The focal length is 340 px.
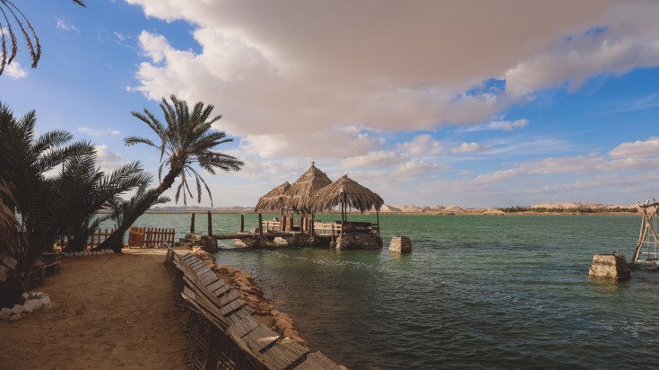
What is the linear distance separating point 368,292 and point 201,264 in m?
5.71

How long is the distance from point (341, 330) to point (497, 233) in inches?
1731

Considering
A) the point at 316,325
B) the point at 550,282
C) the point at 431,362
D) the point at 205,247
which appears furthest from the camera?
the point at 205,247

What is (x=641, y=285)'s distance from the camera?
45.5 ft

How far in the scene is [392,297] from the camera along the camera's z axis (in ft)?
37.5

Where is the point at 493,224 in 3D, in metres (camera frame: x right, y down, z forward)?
(36.18, 8.80, 75.31)

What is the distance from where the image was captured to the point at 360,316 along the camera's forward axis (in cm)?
926

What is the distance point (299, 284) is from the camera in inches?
520

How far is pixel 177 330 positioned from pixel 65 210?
4443 millimetres

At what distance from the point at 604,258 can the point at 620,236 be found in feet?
111

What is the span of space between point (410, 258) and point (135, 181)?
51.8 ft

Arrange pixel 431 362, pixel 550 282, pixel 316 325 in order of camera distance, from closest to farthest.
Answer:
pixel 431 362 < pixel 316 325 < pixel 550 282

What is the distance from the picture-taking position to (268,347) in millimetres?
4621

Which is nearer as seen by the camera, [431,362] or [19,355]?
[19,355]

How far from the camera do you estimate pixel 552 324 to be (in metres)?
9.00

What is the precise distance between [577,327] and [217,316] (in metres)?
9.13

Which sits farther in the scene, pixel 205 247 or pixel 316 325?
pixel 205 247

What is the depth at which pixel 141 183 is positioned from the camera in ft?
42.1

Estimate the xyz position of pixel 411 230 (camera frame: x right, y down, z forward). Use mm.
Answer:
(13261, 7279, 54906)

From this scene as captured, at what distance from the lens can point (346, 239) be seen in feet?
80.7

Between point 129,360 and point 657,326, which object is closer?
point 129,360

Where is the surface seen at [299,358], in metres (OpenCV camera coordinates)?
(-0.39, 2.21, 4.35)

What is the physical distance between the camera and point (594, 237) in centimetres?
3919
